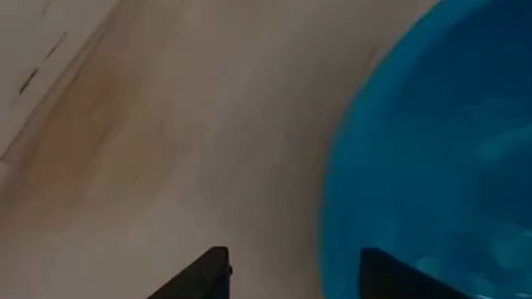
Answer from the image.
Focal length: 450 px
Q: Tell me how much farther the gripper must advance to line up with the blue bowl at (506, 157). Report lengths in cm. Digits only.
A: 7.6
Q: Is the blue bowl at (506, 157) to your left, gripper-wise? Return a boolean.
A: false
